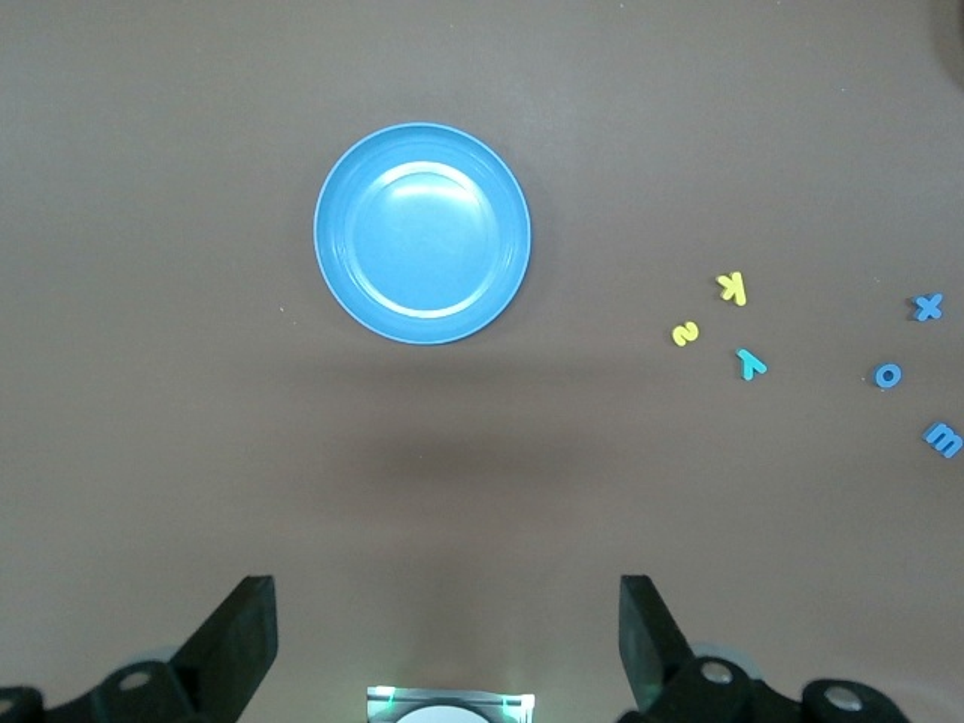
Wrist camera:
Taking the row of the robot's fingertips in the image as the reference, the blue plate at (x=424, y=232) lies above it.
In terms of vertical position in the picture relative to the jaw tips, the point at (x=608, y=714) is further down.
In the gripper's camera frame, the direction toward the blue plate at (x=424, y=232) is up.
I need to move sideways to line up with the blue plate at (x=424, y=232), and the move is 2 inches left.
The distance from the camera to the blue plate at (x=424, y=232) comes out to 22 inches.
